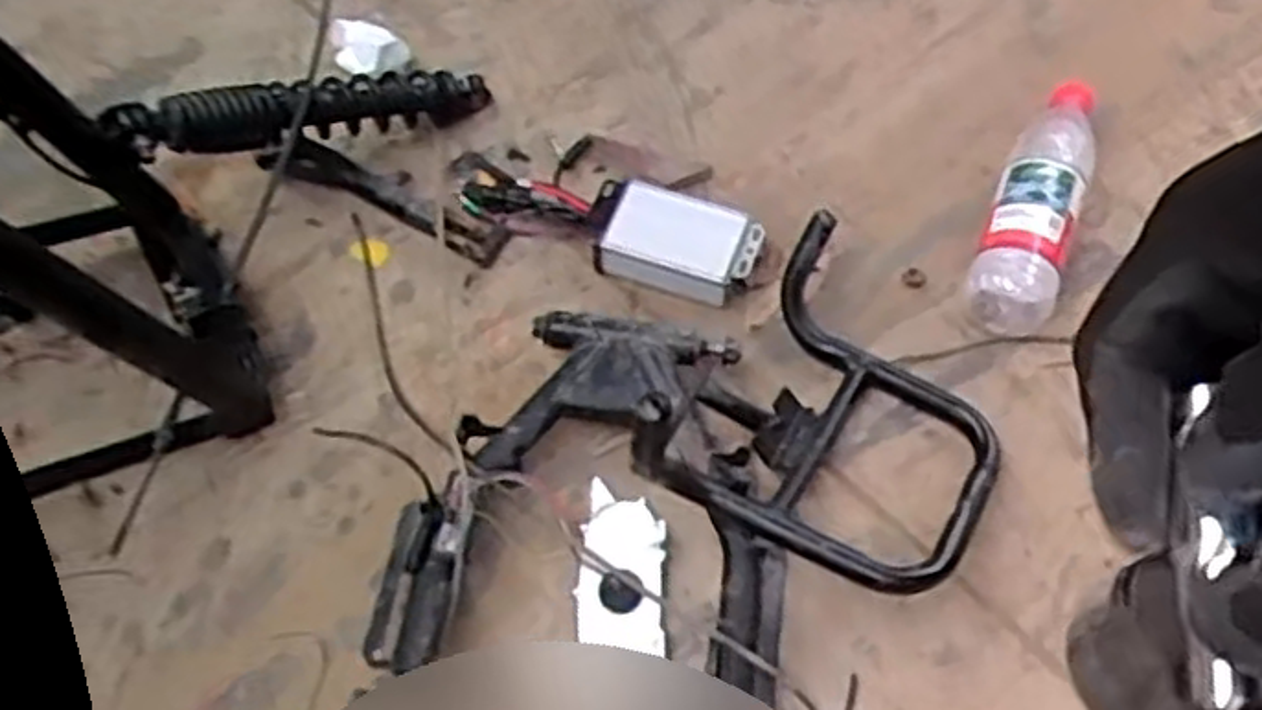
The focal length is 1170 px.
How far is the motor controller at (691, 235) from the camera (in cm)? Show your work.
Opposite edges: (597, 210), (760, 259)
Real size: about 12.9 cm
Size in the image = sqrt((760 - 597)^2 + (259 - 210)^2) = 170 px
Distance from the camera = focal length * real size / size in the image = 1170 * 12.9 / 170 = 88.8 cm
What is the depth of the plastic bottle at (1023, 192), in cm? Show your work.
Opposite edges: (1081, 81), (996, 333)
Real size: about 20.1 cm
Size in the image = sqrt((1081 - 996)^2 + (333 - 81)^2) = 266 px
Distance from the camera = focal length * real size / size in the image = 1170 * 20.1 / 266 = 88.4 cm
